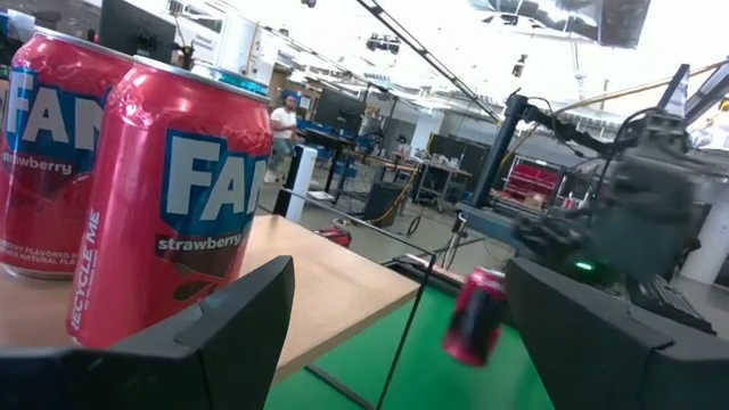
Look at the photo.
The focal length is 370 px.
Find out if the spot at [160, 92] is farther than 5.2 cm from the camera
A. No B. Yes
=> B
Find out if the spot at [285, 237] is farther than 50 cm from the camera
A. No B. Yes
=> A
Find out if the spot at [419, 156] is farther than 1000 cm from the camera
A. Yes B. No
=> B
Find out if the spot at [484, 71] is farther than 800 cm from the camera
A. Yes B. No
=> B
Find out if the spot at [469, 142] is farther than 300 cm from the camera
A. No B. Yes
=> B
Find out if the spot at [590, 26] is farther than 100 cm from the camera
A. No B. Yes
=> B
